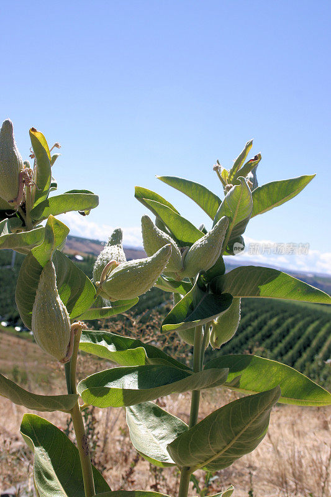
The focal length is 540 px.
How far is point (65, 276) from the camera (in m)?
0.530
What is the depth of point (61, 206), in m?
0.545
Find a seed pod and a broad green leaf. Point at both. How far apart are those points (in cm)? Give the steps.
Seed pod: at (51, 316), depth ~ 47.8 cm
Broad green leaf: at (143, 384), depth ~ 50.7 cm
Gap in the image plane ~ 10.4 cm
Depth gap = 50.7 - 47.8 = 2.9 cm
Straight-line distance = sqrt(gap in the image plane**2 + depth gap**2) = sqrt(10.4**2 + 2.9**2) = 10.8 cm
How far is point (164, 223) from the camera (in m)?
0.596
